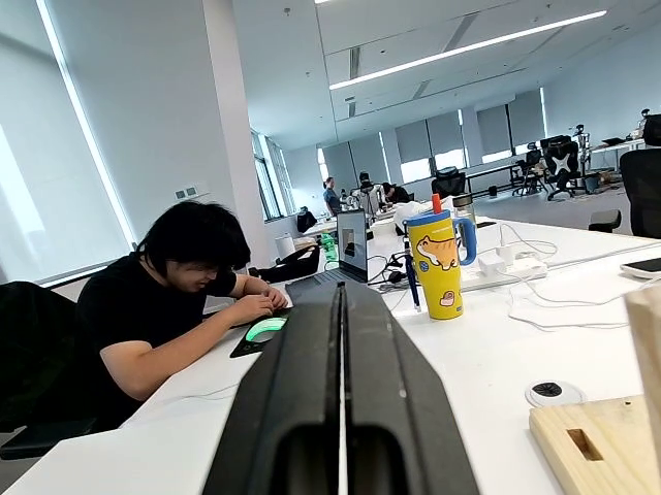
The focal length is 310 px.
<question>Between the spot at (542,436) and the spot at (269,302), which is at greater depth? Reply in plain English.</question>
<answer>It's the spot at (269,302).</answer>
<question>The spot at (551,413) is how far from the camera? Round it. Reply in plain English.</question>
<answer>Roughly 31 centimeters from the viewpoint.</answer>
<question>Who's farther from the camera here, the spot at (517,232) or the spot at (175,365)? Reply in plain English.</question>
<answer>I'd go with the spot at (517,232).</answer>
<question>depth from camera for the spot at (639,283)
Round it. Reply in plain English.</question>
<answer>The spot at (639,283) sits about 55 centimeters away.</answer>
